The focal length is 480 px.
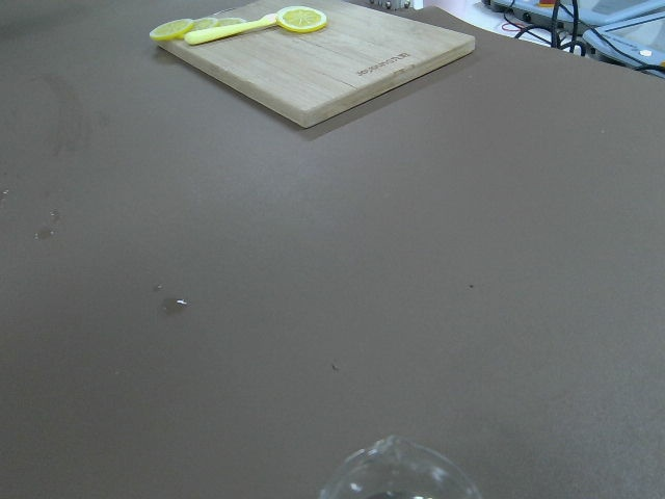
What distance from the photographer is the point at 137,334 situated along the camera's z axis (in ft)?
0.89

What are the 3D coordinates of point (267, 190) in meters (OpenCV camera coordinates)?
(-0.051, -0.044, 0.368)

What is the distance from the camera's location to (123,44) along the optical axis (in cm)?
64.7

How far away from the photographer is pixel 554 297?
0.27m

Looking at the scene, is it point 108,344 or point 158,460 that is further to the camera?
point 108,344

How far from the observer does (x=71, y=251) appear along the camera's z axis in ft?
1.09

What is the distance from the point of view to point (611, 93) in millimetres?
447

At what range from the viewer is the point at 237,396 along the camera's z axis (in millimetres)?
238

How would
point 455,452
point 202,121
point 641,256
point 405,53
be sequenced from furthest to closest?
point 405,53 → point 202,121 → point 641,256 → point 455,452

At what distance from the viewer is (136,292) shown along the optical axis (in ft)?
0.97

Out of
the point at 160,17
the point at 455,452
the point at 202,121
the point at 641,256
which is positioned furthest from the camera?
the point at 160,17

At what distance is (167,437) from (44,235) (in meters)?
0.20

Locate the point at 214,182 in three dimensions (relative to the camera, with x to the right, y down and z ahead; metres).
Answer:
(-0.095, -0.052, 0.382)

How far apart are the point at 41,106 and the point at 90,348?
37.0cm

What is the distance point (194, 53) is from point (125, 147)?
0.18m

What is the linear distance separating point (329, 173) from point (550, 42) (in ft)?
2.06

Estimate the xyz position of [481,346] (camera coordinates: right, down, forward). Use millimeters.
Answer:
(77, 51, 250)

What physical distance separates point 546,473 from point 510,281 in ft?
0.37

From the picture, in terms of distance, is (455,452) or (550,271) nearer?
(455,452)

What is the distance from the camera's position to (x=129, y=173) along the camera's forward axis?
0.40 metres

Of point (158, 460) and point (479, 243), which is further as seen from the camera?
point (479, 243)

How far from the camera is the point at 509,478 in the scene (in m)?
0.20

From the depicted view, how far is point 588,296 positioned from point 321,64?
35.3cm
